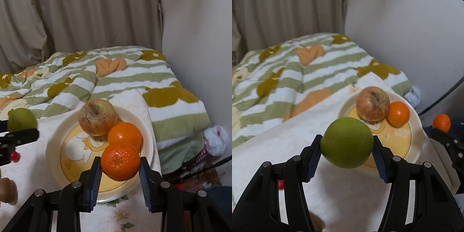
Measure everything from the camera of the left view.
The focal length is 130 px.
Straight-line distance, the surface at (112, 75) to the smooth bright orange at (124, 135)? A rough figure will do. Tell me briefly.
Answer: I get 0.62 m.
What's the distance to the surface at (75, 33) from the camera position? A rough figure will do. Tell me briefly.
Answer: 1.05 m or so.
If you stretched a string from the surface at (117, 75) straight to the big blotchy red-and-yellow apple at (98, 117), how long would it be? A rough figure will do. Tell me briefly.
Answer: They're about 0.59 m apart.
